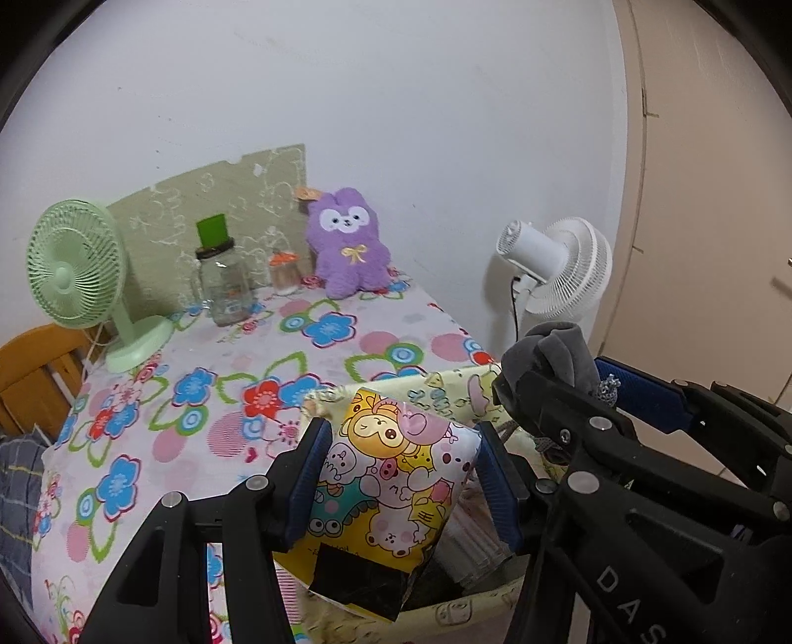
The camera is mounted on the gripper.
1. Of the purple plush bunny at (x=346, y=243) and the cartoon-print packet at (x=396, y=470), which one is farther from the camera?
the purple plush bunny
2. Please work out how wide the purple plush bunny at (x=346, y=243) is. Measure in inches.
approx. 4.7 in
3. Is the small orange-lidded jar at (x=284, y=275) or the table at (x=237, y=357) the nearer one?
the table
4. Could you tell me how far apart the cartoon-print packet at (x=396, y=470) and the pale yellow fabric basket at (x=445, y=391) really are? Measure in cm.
approx. 12.3 cm
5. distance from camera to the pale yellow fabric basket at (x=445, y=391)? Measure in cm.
approx. 21.1 cm
